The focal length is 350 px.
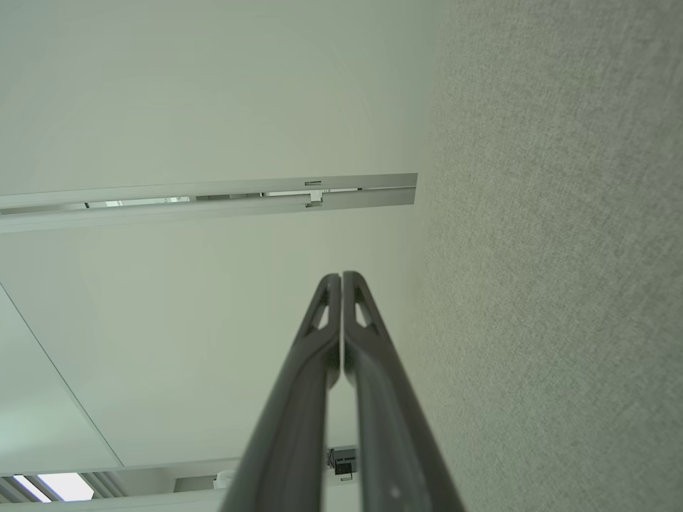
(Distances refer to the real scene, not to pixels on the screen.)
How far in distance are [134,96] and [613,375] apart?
0.761 metres

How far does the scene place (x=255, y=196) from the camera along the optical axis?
0.760 meters

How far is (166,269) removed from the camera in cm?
82.7

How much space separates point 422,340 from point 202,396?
92.3 centimetres

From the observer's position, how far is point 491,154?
0.757 ft

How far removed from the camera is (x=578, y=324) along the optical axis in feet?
0.548

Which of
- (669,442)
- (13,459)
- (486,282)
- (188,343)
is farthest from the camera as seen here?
(13,459)

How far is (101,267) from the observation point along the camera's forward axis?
2.642ft

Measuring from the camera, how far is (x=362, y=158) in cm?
72.8

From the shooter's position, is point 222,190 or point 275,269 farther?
point 275,269

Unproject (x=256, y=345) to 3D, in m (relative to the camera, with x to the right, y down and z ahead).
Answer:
(-0.237, 0.254, 0.985)

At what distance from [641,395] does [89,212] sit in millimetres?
882

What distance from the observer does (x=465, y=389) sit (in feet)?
0.950

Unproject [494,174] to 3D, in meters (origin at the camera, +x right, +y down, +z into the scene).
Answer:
(0.099, -0.053, 0.230)

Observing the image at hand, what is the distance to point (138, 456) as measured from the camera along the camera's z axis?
1.234 m

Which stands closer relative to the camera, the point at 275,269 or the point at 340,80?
the point at 340,80

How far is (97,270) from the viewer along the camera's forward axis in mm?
809

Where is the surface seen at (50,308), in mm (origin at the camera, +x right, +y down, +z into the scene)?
(-736, 135, 857)

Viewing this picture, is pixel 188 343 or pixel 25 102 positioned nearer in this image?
pixel 25 102

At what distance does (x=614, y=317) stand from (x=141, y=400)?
1247 mm

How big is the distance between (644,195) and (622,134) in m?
0.026

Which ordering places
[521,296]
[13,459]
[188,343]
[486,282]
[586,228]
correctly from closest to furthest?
[586,228], [521,296], [486,282], [188,343], [13,459]

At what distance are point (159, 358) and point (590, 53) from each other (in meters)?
1.102
